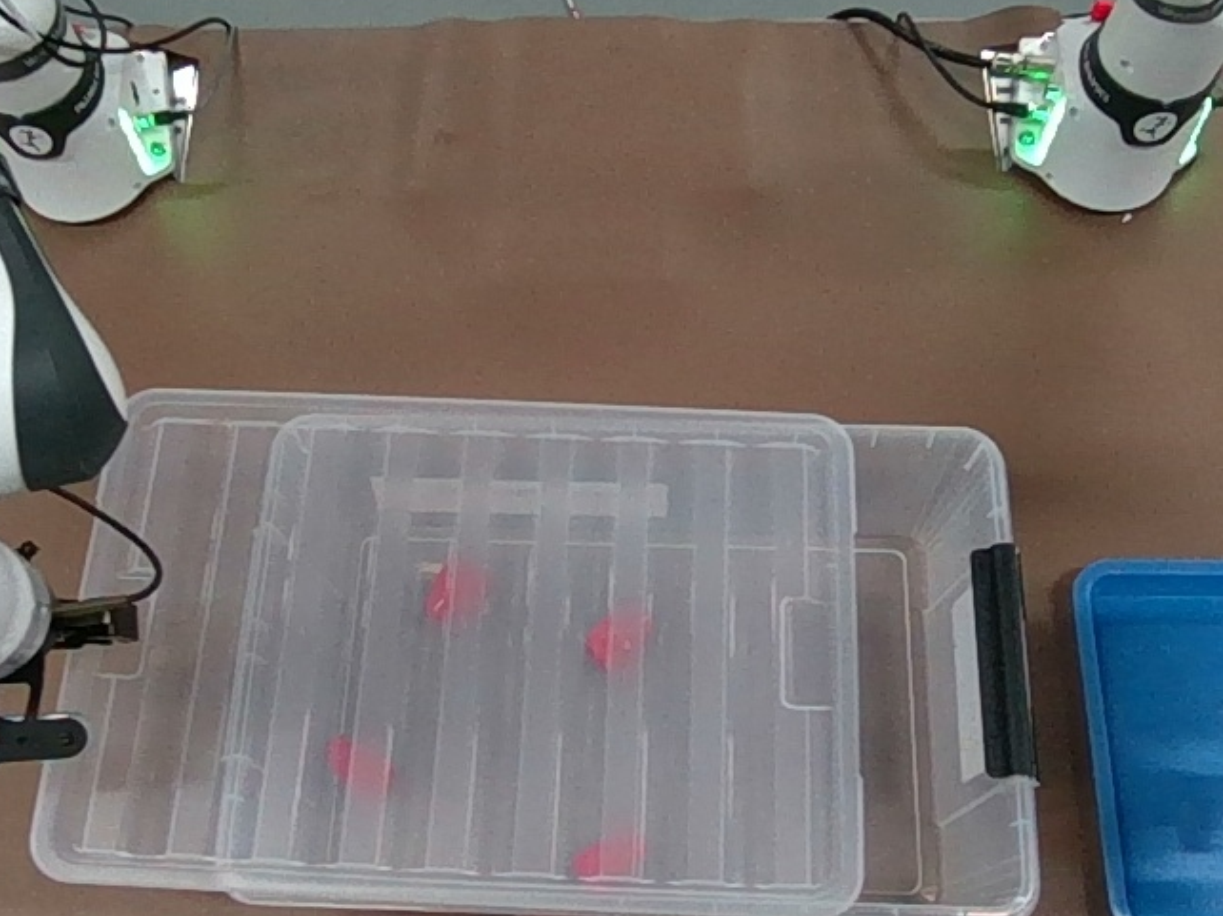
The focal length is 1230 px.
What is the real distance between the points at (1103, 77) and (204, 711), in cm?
98.6
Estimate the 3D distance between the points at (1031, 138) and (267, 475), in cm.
86.6
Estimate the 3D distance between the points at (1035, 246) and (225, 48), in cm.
91.2
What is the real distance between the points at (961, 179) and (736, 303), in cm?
29.3
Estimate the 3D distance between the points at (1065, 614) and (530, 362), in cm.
56.7
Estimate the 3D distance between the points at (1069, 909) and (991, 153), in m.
0.790
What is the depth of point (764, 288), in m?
1.262
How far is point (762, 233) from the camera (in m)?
1.290
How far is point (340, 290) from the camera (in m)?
1.276
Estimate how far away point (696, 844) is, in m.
0.887
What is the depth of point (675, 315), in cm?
124.4
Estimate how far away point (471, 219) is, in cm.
129.0
